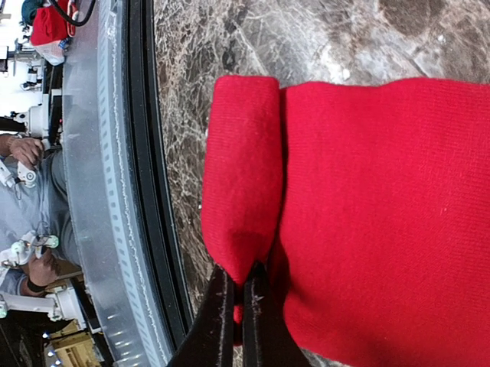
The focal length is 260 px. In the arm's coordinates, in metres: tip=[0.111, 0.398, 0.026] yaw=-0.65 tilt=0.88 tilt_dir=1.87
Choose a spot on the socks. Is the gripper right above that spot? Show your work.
Socks: pixel (367, 214)
Where the gripper would land: (259, 268)
Gap right in the image ≈ 0.036 m
Gap up in the image ≈ 0.026 m
Image right, in the arm's axes = (cos(yaw), sin(yaw)) = (cos(-0.65), sin(-0.65)) = (0.796, -0.605)
Image up, in the arm's axes = (-sin(yaw), cos(yaw)) = (0.605, 0.796)
Move = gap right · image right + gap up · image up = 0.036 · (0.796, -0.605) + 0.026 · (0.605, 0.796) = (0.044, -0.001) m
New position = tip + move = (0.111, 0.398) + (0.044, -0.001) = (0.155, 0.397) m
Length of the move = √(0.044² + (-0.001)²) = 0.044 m
Lined up (within 0.02 m)? 0.044 ≥ 0.02, so no
